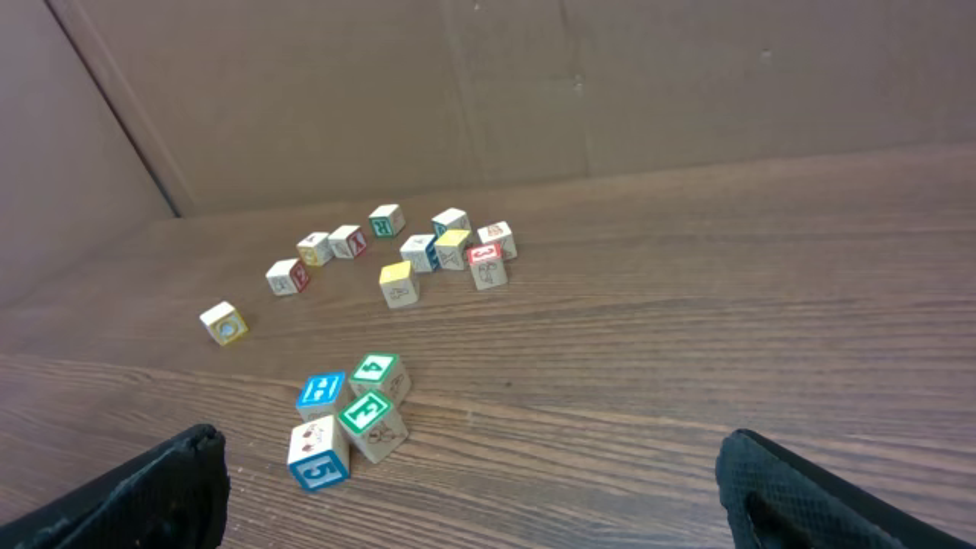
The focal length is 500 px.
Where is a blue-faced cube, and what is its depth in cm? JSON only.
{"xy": [321, 447], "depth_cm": 30.8}
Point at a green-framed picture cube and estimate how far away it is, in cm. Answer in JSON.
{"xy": [382, 371], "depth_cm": 35.5}
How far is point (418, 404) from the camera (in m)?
0.360
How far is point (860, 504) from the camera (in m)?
0.065
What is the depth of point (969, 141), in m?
0.466
